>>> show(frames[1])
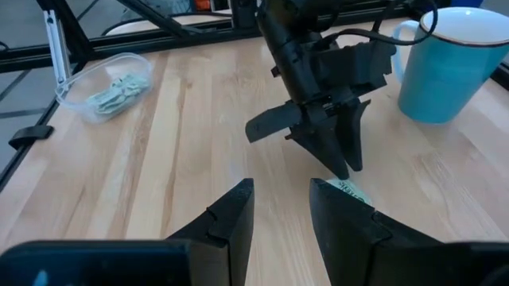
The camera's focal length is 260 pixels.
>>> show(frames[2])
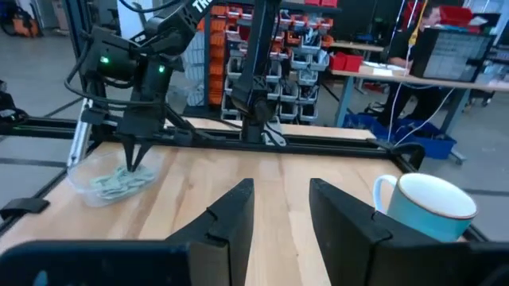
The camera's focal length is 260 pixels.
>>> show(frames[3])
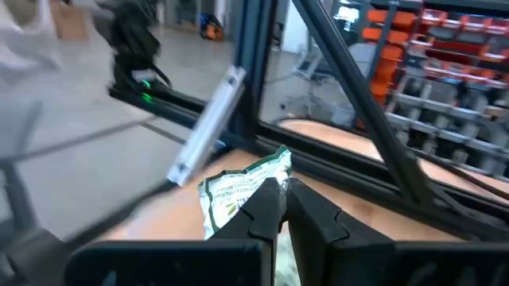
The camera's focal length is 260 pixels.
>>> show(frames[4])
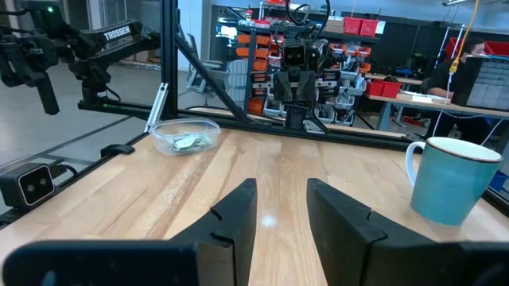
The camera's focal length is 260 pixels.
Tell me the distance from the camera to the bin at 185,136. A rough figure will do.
About 55 centimeters.
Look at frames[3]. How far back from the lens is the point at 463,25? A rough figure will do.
About 144 centimeters.
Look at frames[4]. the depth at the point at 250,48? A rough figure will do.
About 253 centimeters.
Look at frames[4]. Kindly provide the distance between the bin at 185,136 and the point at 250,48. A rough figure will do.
About 219 centimeters.
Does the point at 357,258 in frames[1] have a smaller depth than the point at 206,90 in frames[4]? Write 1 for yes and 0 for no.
1
